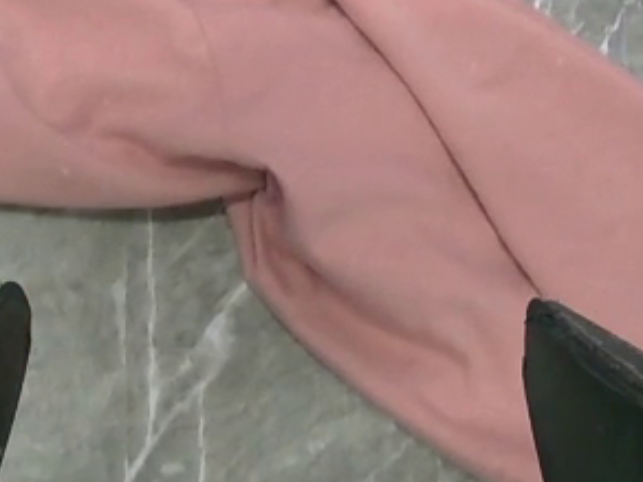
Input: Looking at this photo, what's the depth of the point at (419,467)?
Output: Its depth is about 14.6 inches.
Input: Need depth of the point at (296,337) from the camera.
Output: About 14.4 inches.
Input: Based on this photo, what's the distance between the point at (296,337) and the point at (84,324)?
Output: They're about 3.4 inches apart.
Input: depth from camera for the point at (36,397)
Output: The point at (36,397) sits about 12.9 inches away.
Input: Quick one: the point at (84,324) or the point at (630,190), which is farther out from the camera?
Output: the point at (630,190)
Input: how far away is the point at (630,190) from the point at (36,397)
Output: It comes to 10.9 inches.
